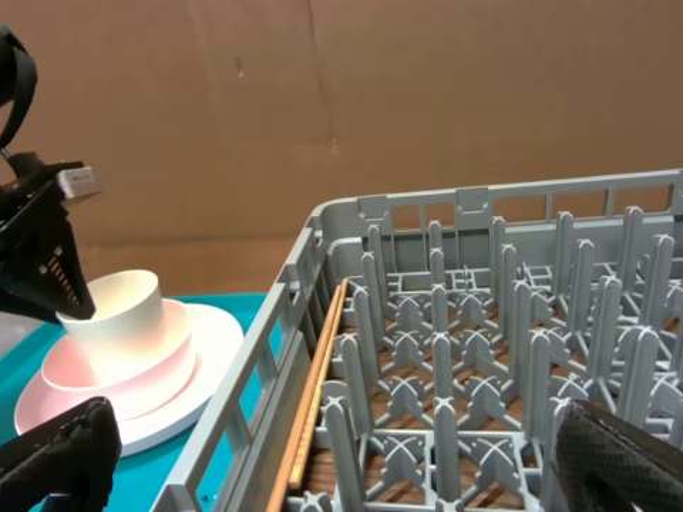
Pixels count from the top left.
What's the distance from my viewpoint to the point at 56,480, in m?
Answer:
0.075
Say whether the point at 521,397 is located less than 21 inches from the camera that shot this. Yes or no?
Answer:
yes
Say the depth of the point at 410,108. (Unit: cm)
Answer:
55.1
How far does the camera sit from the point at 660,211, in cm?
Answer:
45.2
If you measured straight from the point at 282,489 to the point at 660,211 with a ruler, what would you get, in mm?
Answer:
433
